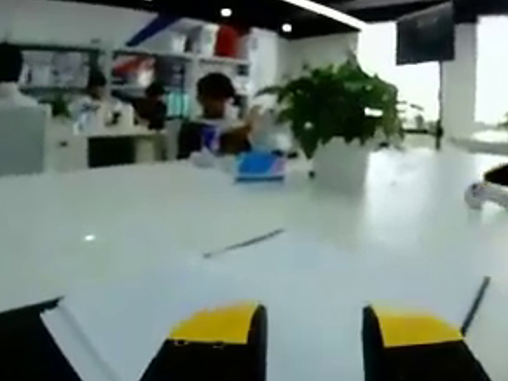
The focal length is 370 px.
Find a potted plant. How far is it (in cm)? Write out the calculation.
Position in the image: (339, 109)
Opposite edges: (299, 146), (394, 87)
Apparent span = sqrt((394 - 299)^2 + (146 - 87)^2) = 112 px
Real span ≈ 25.8 cm
Depth = focal length * real span / apparent span = 370 * 25.8 / 112 = 85.2 cm
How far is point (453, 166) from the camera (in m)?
1.342
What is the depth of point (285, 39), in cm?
659.2
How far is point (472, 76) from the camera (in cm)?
487.5
